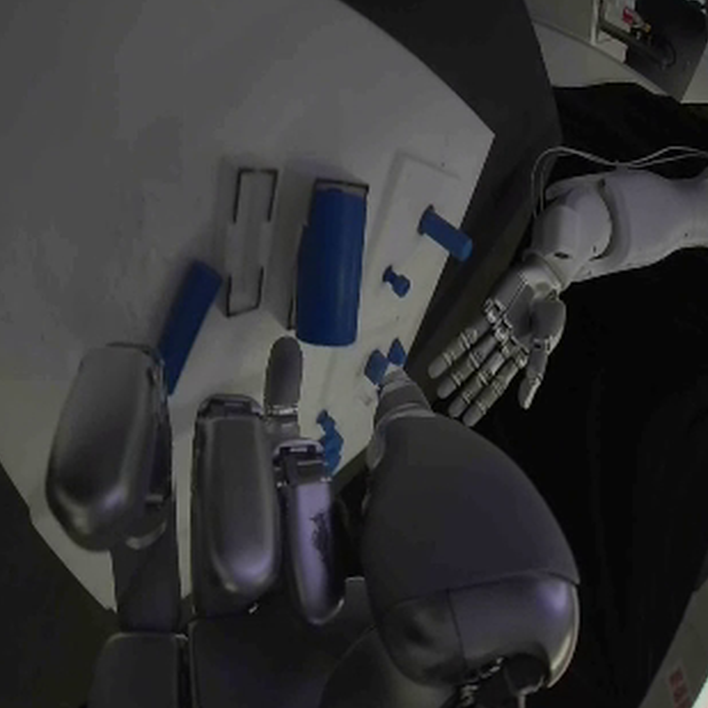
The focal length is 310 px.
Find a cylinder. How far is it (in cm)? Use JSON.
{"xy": [335, 255], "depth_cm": 13.5}
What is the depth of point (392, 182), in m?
0.18
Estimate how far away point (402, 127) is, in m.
0.16
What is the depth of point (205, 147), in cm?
9.5
